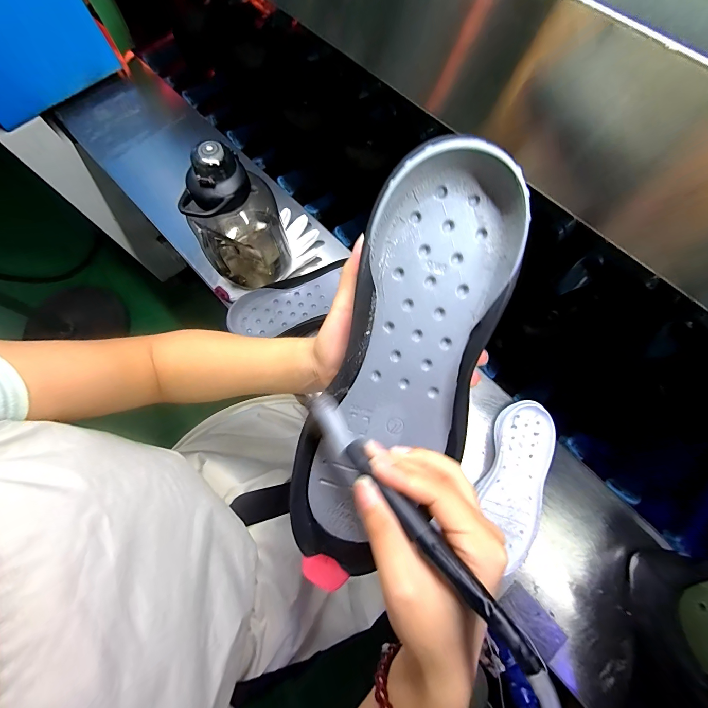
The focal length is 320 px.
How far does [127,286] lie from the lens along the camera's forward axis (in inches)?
52.22

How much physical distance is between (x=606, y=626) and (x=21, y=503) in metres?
0.611

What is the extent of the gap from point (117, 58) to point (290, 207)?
62.6 cm

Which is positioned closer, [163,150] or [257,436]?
[257,436]

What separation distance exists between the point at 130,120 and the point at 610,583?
47.89 inches

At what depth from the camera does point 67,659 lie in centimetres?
12.8

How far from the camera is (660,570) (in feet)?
1.271

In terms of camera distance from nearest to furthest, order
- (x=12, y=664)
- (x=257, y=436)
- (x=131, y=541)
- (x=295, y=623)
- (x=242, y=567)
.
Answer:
1. (x=12, y=664)
2. (x=131, y=541)
3. (x=242, y=567)
4. (x=295, y=623)
5. (x=257, y=436)

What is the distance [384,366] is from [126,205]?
1.032m

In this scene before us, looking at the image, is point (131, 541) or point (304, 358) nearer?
point (131, 541)

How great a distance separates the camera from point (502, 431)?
45.4cm

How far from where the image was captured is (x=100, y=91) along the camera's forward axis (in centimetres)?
72.0

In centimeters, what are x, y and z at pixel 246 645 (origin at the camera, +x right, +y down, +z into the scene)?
(-9.8, 26.5, 29.0)

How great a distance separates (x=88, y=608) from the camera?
142mm

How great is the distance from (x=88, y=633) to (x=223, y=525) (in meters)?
0.130

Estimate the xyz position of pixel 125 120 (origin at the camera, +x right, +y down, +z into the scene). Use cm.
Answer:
(-51.0, -52.0, 71.1)

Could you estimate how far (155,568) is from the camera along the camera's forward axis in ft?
0.603

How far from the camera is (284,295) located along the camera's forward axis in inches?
21.32

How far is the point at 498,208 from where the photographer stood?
207 millimetres

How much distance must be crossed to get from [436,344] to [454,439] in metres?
0.073

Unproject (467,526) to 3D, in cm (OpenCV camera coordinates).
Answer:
(5.6, 8.5, 15.8)

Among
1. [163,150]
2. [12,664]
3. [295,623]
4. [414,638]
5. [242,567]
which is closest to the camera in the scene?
[12,664]

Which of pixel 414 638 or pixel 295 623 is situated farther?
pixel 295 623
